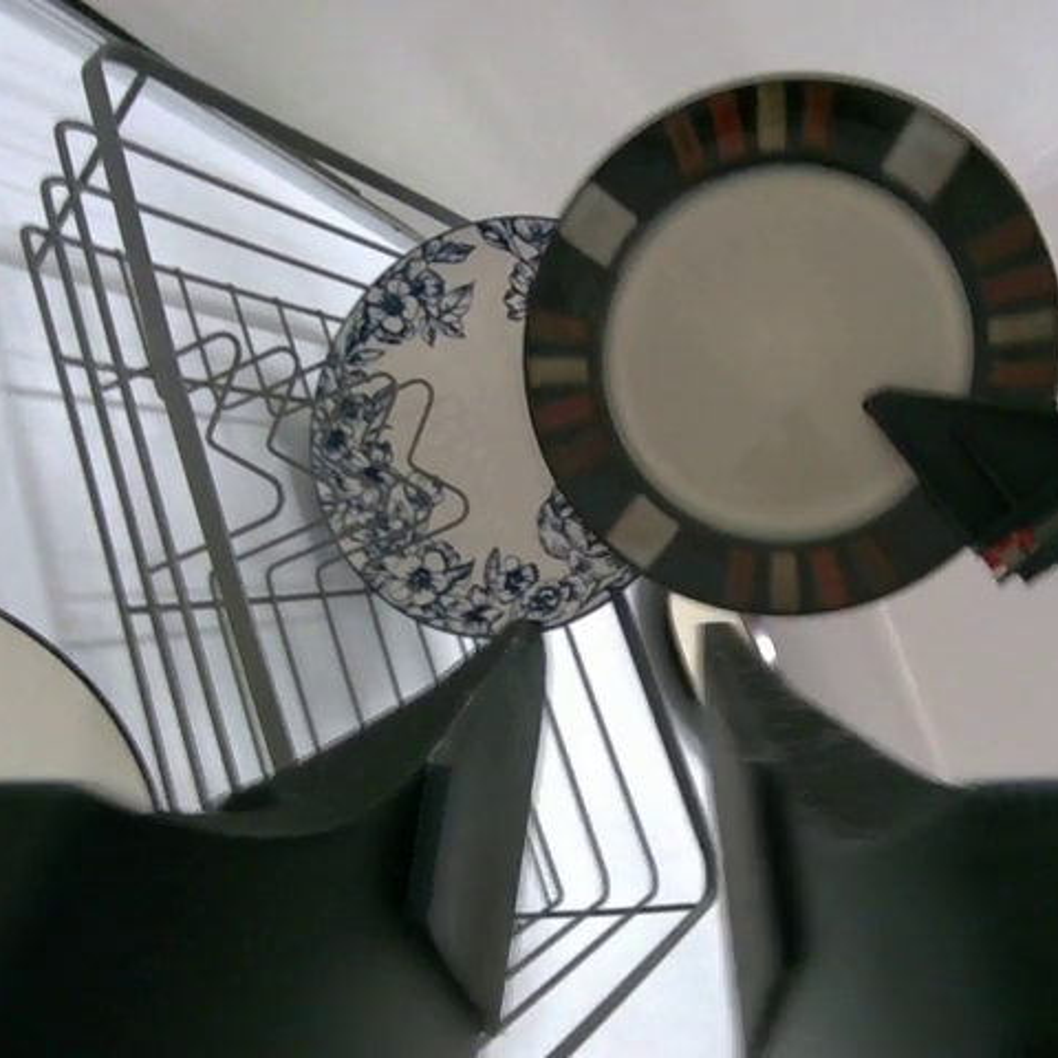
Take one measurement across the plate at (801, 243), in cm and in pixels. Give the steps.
Real span ≈ 22.2 cm
Edge pixels: (639, 567), (936, 111)
Span in pixels = √((936 − 639)² + (567 − 111)²) = 544 px
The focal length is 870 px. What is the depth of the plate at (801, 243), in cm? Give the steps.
Depth = focal length × real span / span in pixels = 870 × 22.2 / 544 = 35.5 cm
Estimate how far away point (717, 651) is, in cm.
12.3
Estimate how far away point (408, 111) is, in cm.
59.5
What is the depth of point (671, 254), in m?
0.373
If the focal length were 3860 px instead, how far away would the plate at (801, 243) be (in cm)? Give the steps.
Depth = focal length × real span / span in pixels = 3860 × 22.2 / 544 = 157.5 cm
